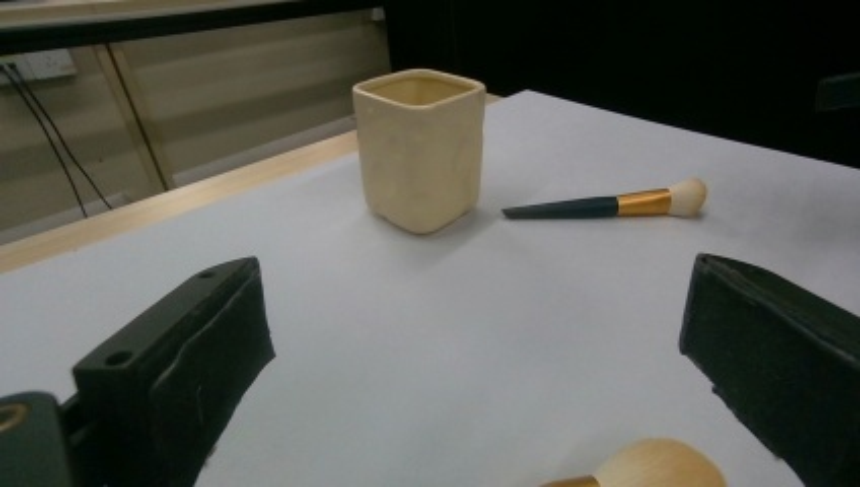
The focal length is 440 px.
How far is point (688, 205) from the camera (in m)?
0.37
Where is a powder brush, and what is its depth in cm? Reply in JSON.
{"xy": [676, 199], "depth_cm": 37.0}
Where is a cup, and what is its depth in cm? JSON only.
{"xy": [424, 181], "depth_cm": 32.3}
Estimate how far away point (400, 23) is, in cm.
141.9
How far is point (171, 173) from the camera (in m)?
1.39
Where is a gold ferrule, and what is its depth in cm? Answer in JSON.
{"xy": [643, 203], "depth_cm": 37.3}
